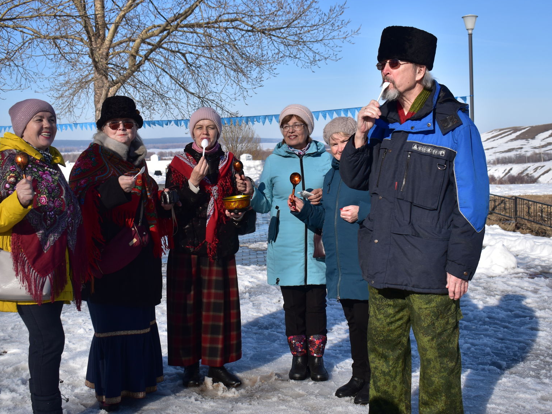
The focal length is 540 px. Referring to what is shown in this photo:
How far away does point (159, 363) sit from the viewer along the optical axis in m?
3.46

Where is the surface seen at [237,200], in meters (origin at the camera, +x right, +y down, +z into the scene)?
(-0.24, -0.04, 3.31)

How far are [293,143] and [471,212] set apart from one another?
5.45ft

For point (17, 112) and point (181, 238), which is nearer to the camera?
point (17, 112)

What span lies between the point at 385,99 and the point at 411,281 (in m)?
0.89

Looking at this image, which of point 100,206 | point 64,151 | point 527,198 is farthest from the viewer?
point 64,151

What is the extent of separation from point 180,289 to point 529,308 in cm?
373

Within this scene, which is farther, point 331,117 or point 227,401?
point 331,117

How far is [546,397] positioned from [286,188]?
2.10 metres

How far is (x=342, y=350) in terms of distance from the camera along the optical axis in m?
4.29

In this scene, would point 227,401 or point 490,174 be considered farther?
point 490,174

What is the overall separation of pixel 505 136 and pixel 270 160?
5282 cm

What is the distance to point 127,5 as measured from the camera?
11807 millimetres

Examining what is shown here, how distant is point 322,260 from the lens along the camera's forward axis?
12.2 feet

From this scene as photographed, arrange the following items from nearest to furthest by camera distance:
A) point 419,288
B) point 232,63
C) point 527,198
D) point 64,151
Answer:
point 419,288, point 232,63, point 527,198, point 64,151

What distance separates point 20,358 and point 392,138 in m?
3.20

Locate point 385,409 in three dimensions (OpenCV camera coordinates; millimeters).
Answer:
(551, 1015, 2711)

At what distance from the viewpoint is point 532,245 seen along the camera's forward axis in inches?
342

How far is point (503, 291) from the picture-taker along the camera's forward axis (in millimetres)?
6103

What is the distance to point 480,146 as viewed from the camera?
2402 millimetres

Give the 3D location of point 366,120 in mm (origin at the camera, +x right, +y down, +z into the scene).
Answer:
(423, -409, 2524)

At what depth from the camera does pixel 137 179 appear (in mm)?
3026

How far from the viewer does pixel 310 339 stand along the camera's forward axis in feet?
12.2
